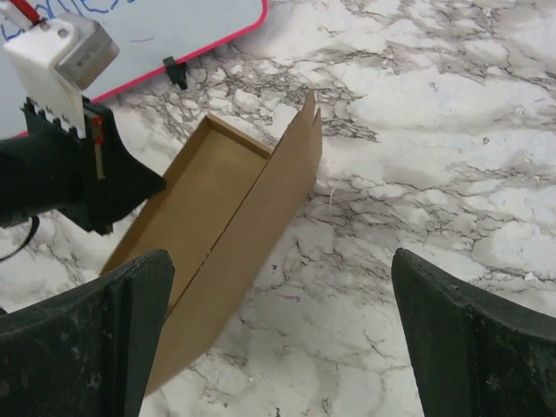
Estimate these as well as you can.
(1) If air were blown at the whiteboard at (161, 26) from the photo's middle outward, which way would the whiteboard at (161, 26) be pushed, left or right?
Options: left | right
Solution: left
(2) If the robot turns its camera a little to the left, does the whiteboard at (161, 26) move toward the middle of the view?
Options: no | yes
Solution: yes
